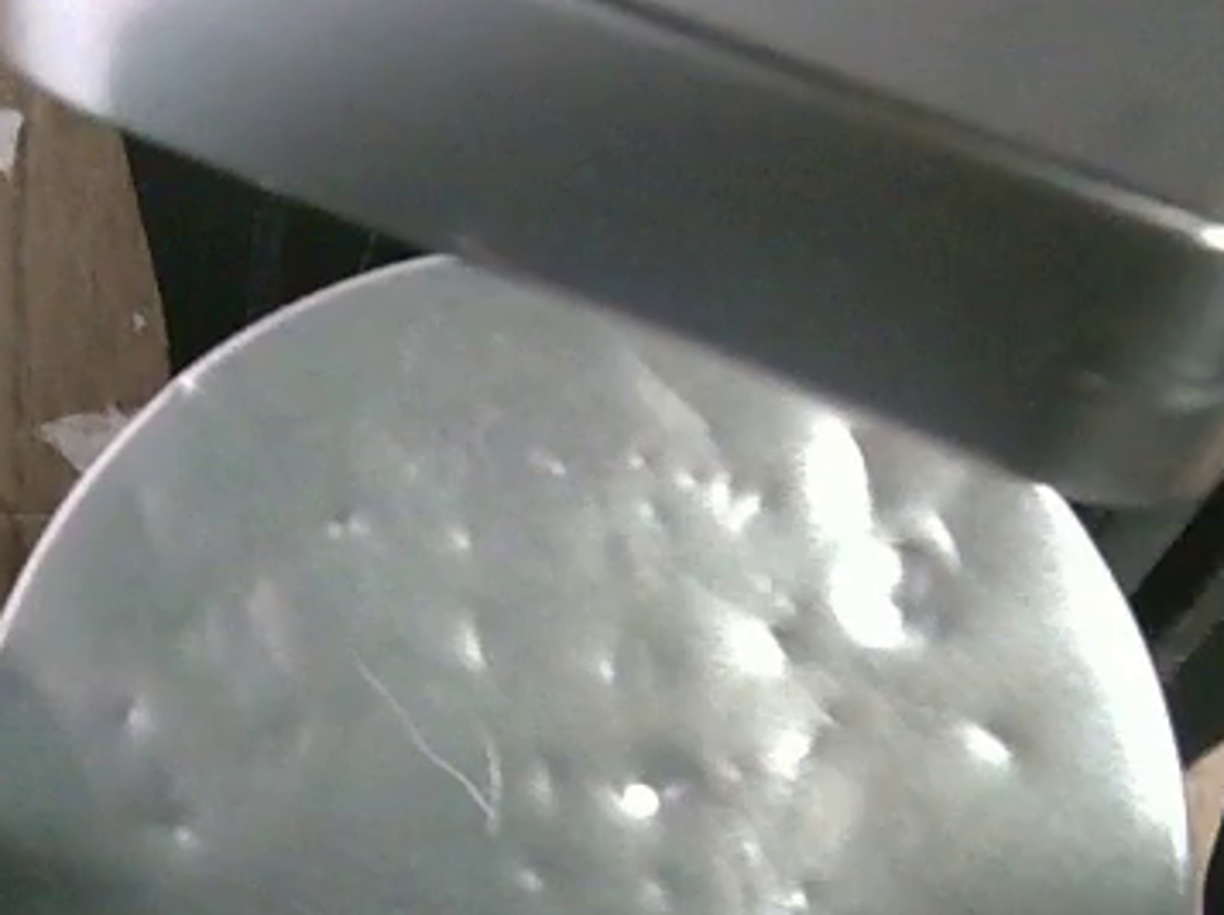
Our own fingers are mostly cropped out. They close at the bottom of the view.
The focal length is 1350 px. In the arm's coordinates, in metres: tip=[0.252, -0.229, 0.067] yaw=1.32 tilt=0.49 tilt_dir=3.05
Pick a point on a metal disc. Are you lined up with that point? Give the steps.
Metal disc: pixel (543, 759)
Going straight down, the gripper lands at: (598, 874)
Gap right in the image ≈ -0.003 m
Gap up in the image ≈ 0.009 m
Image right, in the arm's axes = (cos(yaw), sin(yaw)) = (cos(1.32), sin(1.32)) = (0.248, 0.969)
Image up, in the arm's axes = (-sin(yaw), cos(yaw)) = (-0.969, 0.248)
Move = gap right * image right + gap up * image up = -0.003 * (0.248, 0.969) + 0.009 * (-0.969, 0.248) = (-0.009, -0.001) m
Goal = tip + move = (0.252, -0.229) + (-0.009, -0.001) = (0.243, -0.230) m
Length of the move = sqrt((-0.009)^2 + (-0.001)^2) = 0.009 m
Lined up (within 0.02 m)? 0.009 < 0.02, so yes
